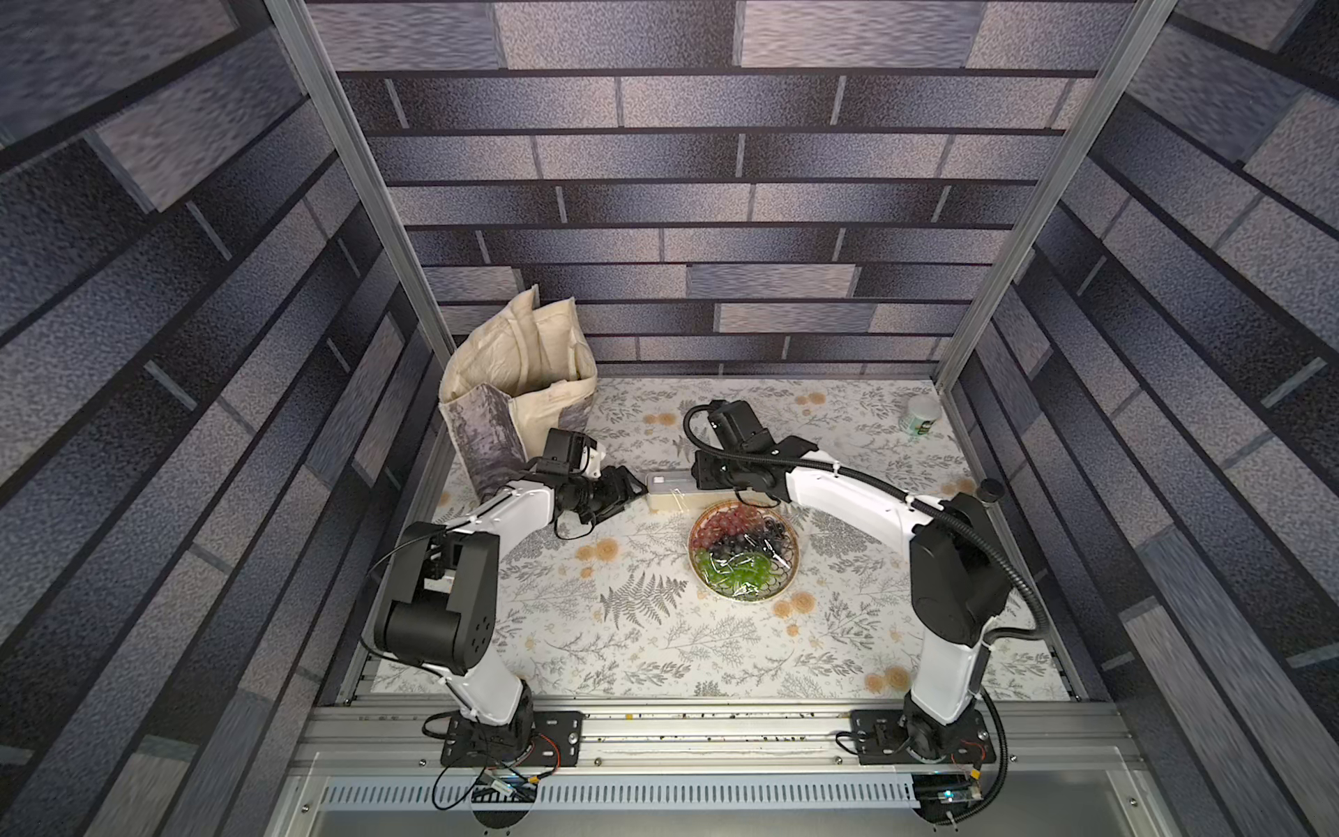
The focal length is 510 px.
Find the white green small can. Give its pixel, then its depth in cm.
(924, 409), 108.6 cm
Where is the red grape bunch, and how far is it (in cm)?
(722, 523), 93.1 cm
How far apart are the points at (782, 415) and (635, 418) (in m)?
0.339
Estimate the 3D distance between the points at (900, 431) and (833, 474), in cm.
62.0
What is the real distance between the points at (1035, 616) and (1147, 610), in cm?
48.5
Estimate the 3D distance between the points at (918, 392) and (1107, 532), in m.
0.499
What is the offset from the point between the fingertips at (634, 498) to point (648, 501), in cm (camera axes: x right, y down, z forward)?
2.3, 1.5, 5.6
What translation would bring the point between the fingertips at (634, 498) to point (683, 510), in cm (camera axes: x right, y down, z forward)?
9.0, 2.4, 1.4
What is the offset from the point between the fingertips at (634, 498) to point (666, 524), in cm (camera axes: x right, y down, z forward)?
5.7, 5.8, 5.1
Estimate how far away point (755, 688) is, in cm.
80.4
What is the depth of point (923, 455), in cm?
109.9
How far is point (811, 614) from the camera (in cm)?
87.9
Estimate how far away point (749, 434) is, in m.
0.710
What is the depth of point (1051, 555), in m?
0.911
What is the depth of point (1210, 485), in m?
0.640
